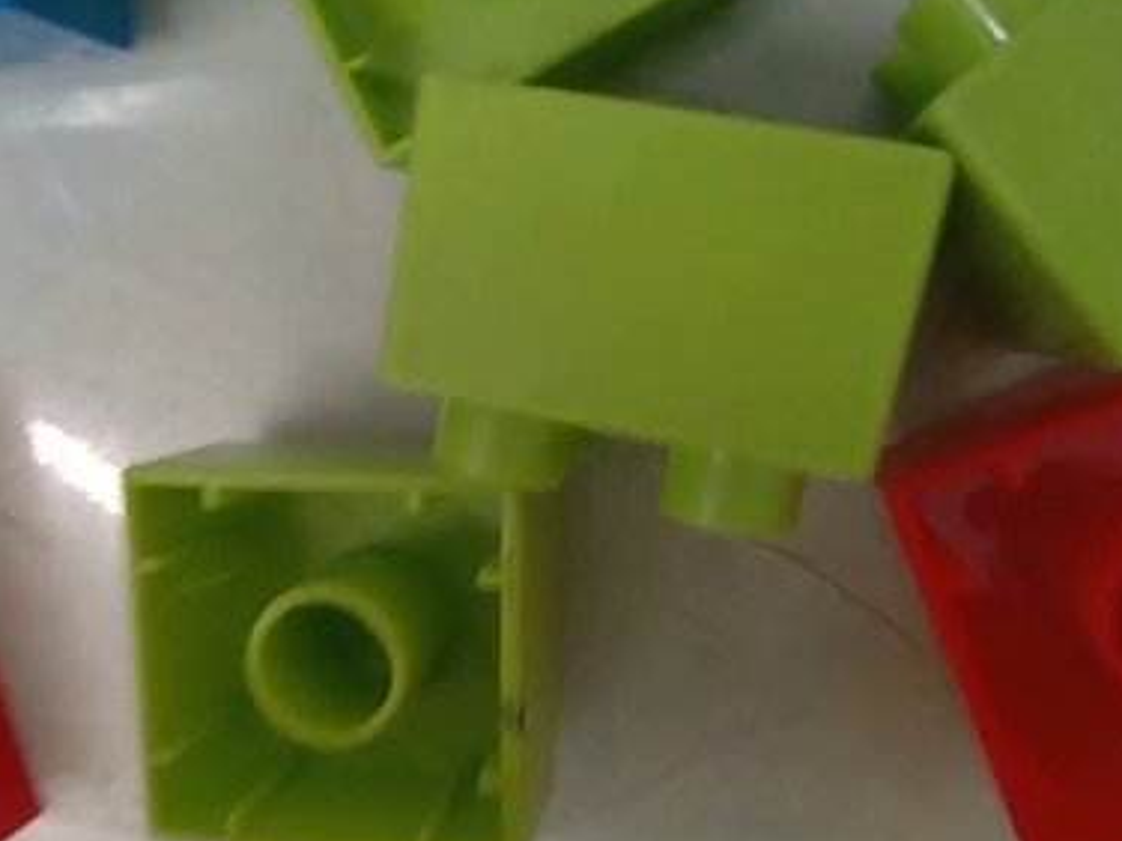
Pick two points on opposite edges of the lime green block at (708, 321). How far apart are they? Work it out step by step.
True span ≈ 3.1 cm
Endpoints: (397, 274), (905, 351)
Apparent span = √((905 - 397)² + (351 - 274)²) = 514 px
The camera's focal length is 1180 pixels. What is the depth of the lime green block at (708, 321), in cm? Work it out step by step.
Depth = focal length × true span / apparent span = 1180 × 3.1 / 514 = 7.1 cm
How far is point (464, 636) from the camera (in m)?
0.11
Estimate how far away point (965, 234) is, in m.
0.08
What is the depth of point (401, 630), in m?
0.09
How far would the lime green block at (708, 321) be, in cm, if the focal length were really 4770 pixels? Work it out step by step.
Depth = focal length × true span / apparent span = 4770 × 3.1 / 514 = 28.8 cm
